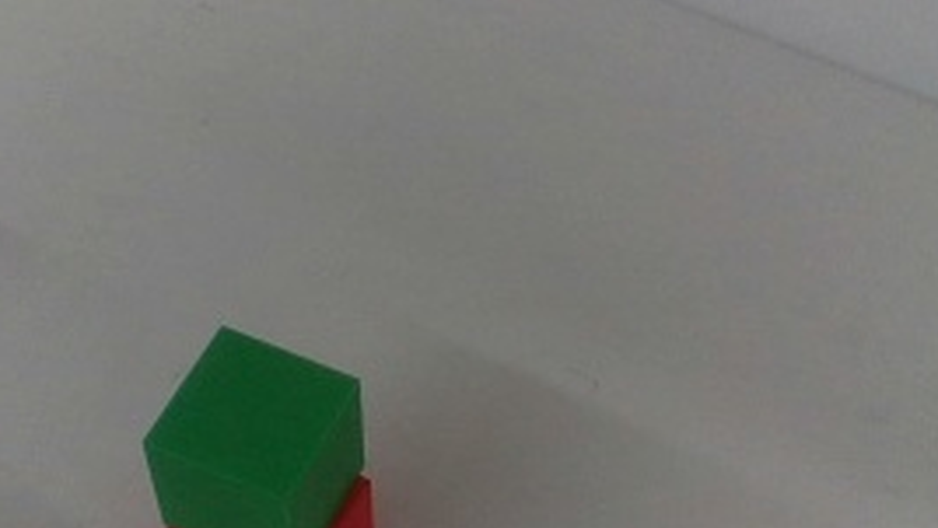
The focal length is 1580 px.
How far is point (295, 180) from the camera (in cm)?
67.1
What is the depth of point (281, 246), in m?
0.649
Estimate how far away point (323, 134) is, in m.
0.688
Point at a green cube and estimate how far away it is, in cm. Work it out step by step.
Location: (257, 435)
Opposite edges: (165, 410), (348, 490)
Size in the image = sqrt((348 - 165)**2 + (490 - 410)**2) = 200 px
Real size ~ 6.5 cm
Depth = focal length * real size / size in the image = 1580 * 6.5 / 200 = 51.4 cm
